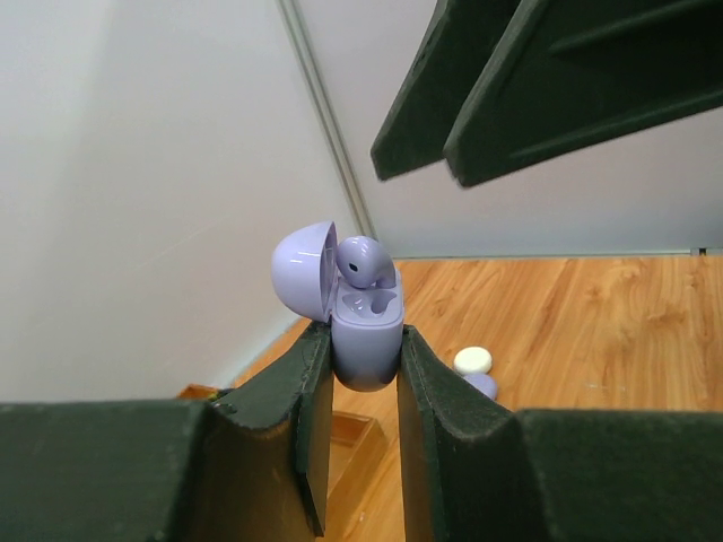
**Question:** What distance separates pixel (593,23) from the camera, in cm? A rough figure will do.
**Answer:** approx. 10 cm

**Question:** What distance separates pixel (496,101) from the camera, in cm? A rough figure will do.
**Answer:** approx. 10 cm

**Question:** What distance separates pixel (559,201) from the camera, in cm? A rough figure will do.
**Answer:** approx. 80 cm

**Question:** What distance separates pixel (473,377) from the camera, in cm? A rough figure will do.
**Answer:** approx. 54 cm

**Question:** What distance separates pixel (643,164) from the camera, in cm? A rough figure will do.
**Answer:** approx. 70 cm

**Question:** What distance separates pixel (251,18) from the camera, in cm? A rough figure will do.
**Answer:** approx. 80 cm

